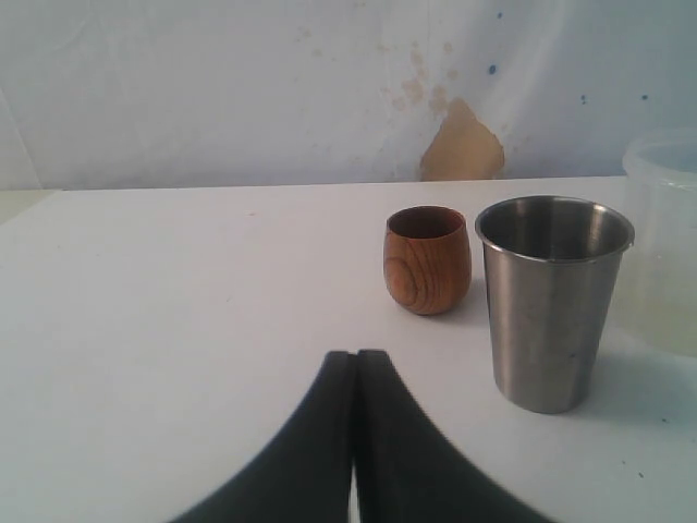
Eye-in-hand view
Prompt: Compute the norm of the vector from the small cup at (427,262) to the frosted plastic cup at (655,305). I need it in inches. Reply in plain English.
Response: The segment joining the small cup at (427,262) and the frosted plastic cup at (655,305) has a length of 6.3 inches.

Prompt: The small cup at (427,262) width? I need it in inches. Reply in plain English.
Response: The span of the small cup at (427,262) from edge to edge is 2.6 inches.

